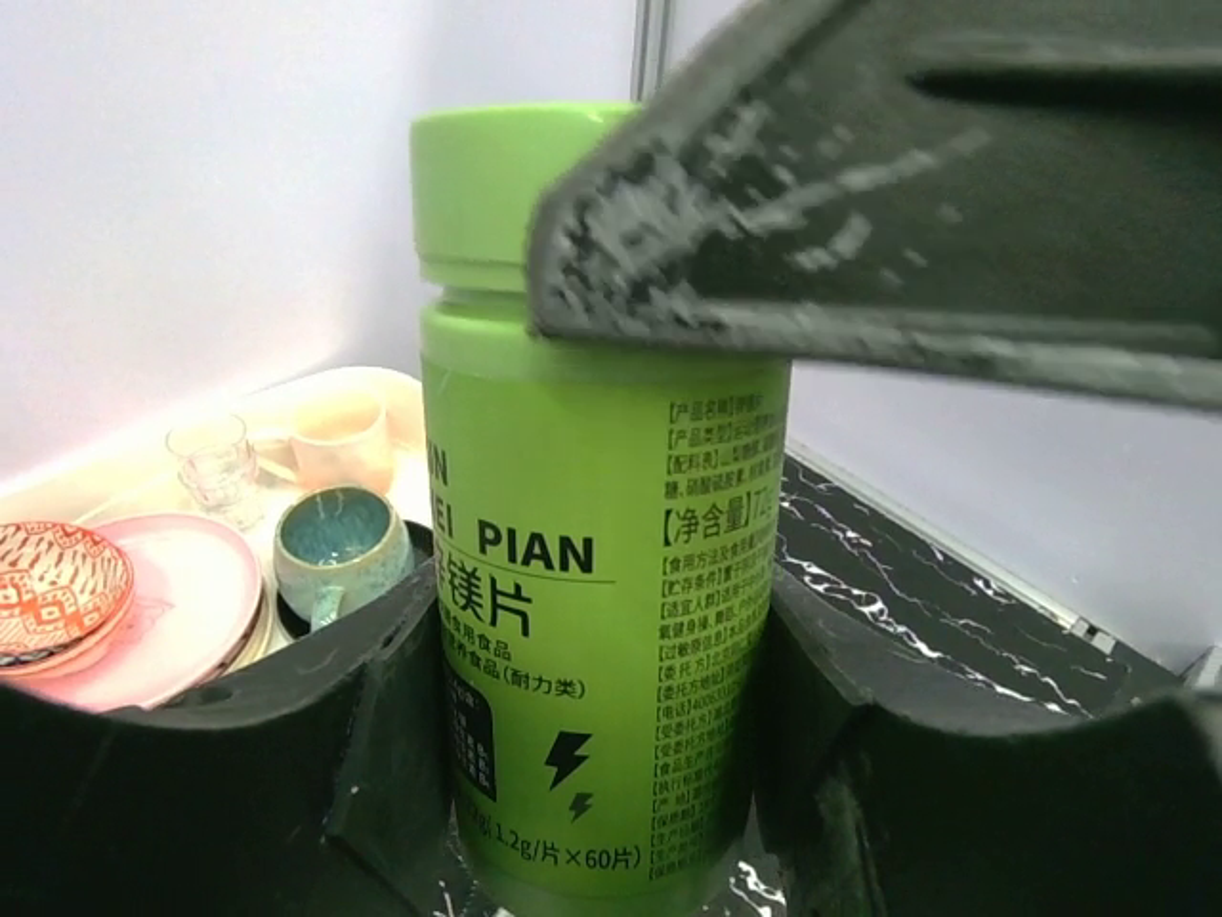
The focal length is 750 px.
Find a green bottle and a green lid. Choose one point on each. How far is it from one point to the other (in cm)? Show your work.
Green bottle: at (604, 478), depth ≈ 8.2 cm
Green lid: at (485, 163), depth ≈ 7.3 cm
Gap in the image plane ≈ 3.3 cm
Depth gap = 8.2 − 7.3 = 0.9 cm
Total distance = √(gap in the image plane² + depth gap²) = √(3.3² + 0.9²) = 3.4 cm
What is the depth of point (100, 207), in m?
0.535
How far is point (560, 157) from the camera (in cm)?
7.1
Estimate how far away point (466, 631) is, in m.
0.096
